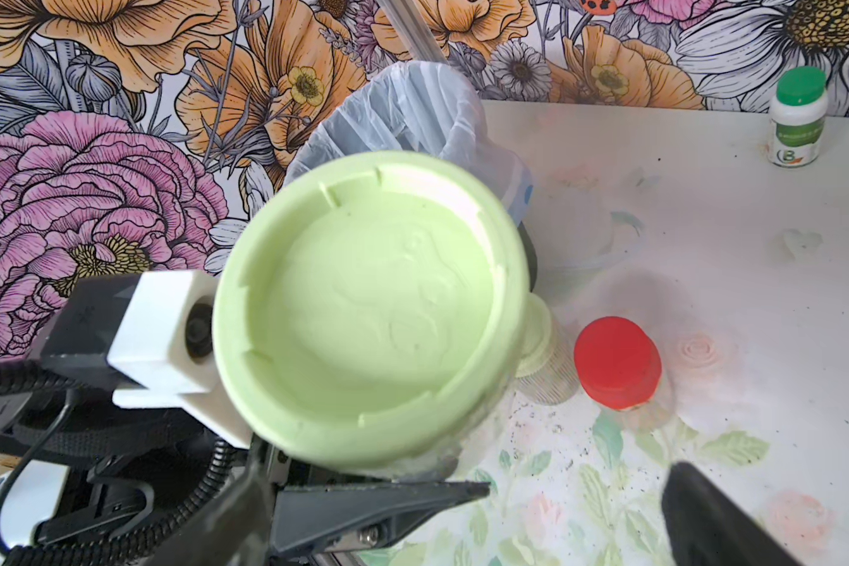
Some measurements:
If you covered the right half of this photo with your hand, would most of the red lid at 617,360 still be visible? No
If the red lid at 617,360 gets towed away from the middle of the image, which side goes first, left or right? Right
